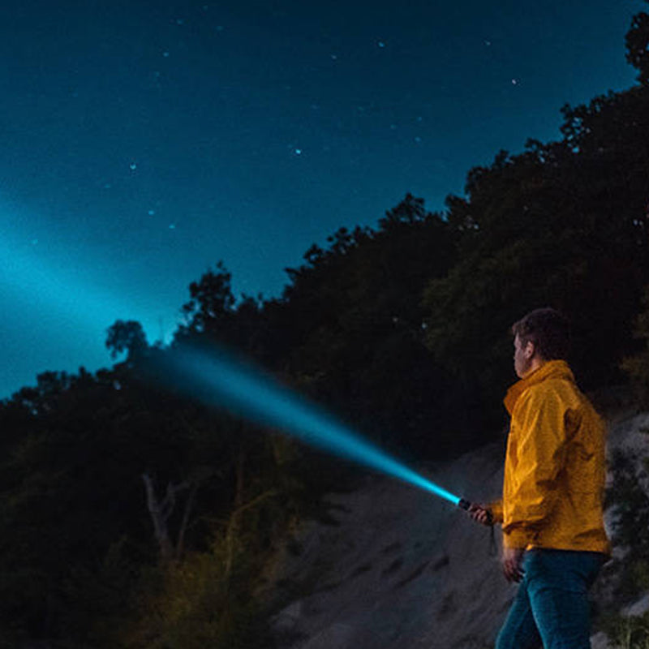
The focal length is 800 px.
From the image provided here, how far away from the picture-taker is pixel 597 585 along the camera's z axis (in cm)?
1442

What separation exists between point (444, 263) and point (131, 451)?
1537 cm

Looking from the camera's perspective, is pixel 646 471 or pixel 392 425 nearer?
pixel 646 471

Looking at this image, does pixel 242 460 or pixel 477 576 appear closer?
pixel 477 576

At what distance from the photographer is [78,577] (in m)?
27.7

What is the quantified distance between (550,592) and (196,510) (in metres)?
31.8

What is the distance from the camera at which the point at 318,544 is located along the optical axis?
30406 mm

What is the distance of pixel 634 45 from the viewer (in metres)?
21.6

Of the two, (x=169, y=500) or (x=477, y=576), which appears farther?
(x=169, y=500)

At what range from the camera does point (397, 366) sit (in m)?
31.0

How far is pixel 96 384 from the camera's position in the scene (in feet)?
125

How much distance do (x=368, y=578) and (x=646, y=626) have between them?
18.6 meters

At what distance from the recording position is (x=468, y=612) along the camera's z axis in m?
19.8

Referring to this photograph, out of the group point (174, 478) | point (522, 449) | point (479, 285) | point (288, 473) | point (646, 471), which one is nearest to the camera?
point (522, 449)

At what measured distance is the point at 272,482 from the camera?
2848 cm

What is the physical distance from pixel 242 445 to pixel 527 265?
14.7 m

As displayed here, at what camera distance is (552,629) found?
336 cm

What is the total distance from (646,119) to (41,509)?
24.6m

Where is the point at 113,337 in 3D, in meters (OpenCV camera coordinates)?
(-11.45, 0.73, 43.75)

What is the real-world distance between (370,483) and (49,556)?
12.6 m

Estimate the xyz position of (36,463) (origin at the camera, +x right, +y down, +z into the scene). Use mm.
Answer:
(-11360, 5496, 31766)

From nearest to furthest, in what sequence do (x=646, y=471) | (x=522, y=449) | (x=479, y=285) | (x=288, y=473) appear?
(x=522, y=449), (x=646, y=471), (x=479, y=285), (x=288, y=473)

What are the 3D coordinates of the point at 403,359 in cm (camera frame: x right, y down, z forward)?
(303, 135, 3080)
